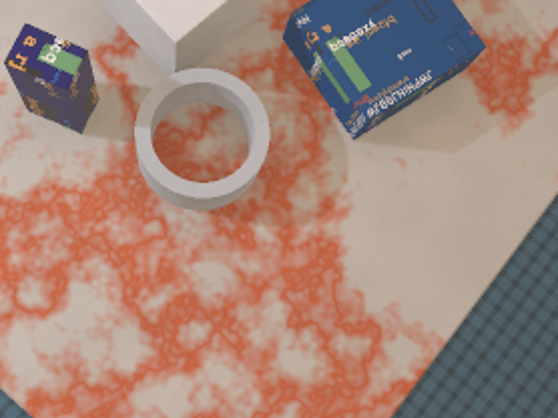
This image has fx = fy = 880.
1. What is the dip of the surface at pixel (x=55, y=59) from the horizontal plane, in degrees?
Approx. 0°
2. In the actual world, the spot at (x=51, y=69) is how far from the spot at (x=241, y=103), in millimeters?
Approx. 148 mm
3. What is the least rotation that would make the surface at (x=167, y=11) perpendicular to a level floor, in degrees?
Approx. 89°
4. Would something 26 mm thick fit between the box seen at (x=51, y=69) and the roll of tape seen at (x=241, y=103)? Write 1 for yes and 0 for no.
1
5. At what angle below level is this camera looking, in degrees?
Approx. 77°
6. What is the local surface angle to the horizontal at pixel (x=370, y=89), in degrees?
Approx. 0°
